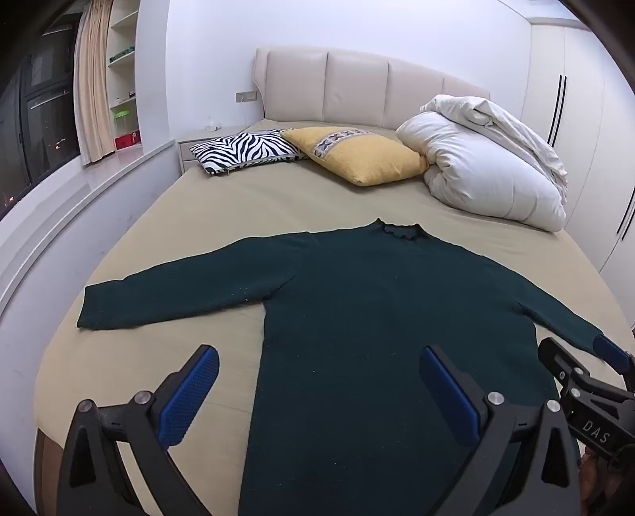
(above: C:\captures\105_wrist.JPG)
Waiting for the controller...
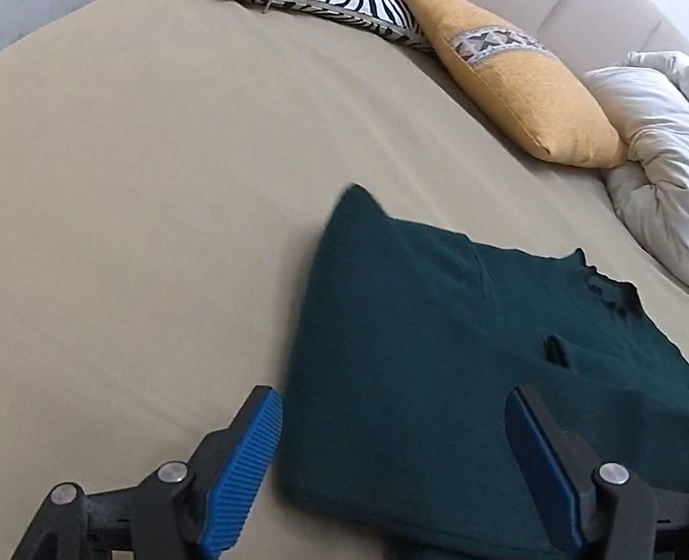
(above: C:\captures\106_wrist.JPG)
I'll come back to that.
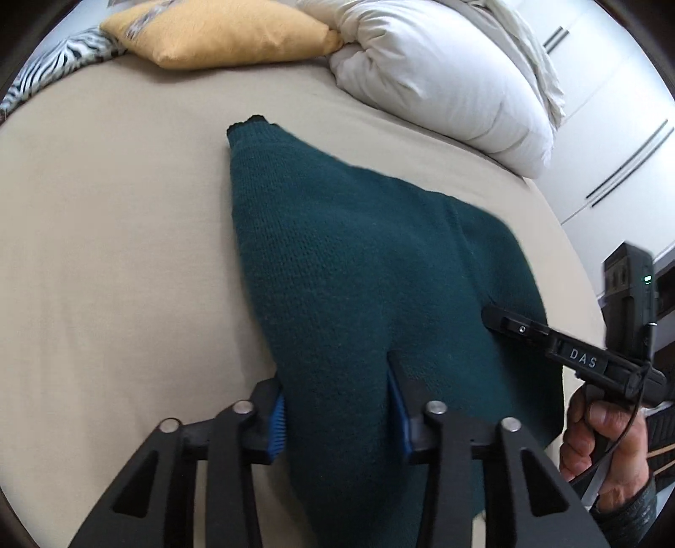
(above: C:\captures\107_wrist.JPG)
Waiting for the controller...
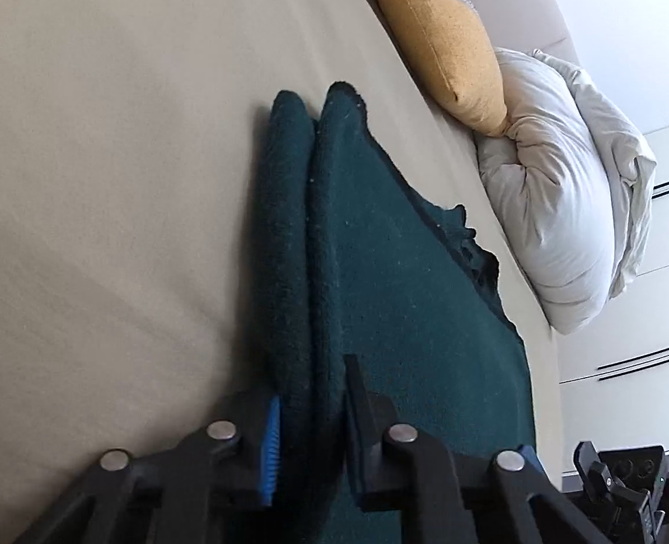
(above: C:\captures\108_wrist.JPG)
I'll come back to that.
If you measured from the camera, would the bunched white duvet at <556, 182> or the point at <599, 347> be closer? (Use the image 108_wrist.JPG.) bunched white duvet at <556, 182>
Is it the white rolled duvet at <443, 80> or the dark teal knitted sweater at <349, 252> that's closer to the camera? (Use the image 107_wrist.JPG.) dark teal knitted sweater
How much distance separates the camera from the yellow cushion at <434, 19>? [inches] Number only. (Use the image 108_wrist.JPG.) 13.7
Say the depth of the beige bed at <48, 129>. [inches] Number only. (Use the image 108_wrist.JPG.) 2.6
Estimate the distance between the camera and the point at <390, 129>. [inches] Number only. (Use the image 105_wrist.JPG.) 57.1
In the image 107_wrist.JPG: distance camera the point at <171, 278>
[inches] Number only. 4.3
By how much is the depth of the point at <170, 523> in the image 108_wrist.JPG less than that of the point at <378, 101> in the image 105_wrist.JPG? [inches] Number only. 50.9
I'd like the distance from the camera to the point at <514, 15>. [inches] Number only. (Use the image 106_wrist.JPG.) 48.5
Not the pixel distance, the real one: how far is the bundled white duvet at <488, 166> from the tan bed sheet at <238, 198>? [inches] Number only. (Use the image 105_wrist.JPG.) 26.0
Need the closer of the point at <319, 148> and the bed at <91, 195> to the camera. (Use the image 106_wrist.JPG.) bed at <91, 195>
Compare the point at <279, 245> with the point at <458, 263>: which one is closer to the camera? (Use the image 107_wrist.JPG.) point at <279, 245>
